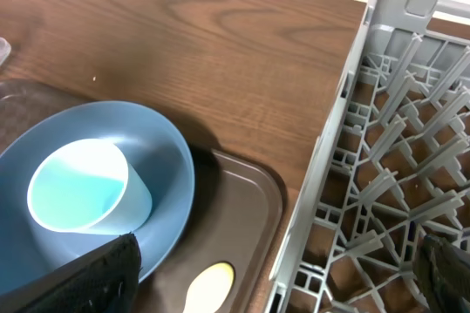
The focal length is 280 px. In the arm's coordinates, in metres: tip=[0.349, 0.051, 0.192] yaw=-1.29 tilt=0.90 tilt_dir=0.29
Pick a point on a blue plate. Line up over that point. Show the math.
Blue plate: pixel (37, 249)
Where the gripper would land: (276, 278)
Offset right in the image ~ -0.236 m
Offset up in the image ~ 0.029 m
Image right, in the arm's axes = (cos(yaw), sin(yaw)) = (cos(-1.29), sin(-1.29)) = (0.277, -0.961)
Image up, in the arm's axes = (-sin(yaw), cos(yaw)) = (0.961, 0.277)
Move = offset right * image right + offset up * image up = -0.236 * (0.277, -0.961) + 0.029 * (0.961, 0.277) = (-0.038, 0.235) m
New position = tip + move = (0.349, 0.051) + (-0.038, 0.235) = (0.311, 0.286) m
Distance to move = sqrt((-0.038)**2 + 0.235**2) = 0.238 m
Lined up to begin with (within 0.02 m)? 0.238 >= 0.02, so no
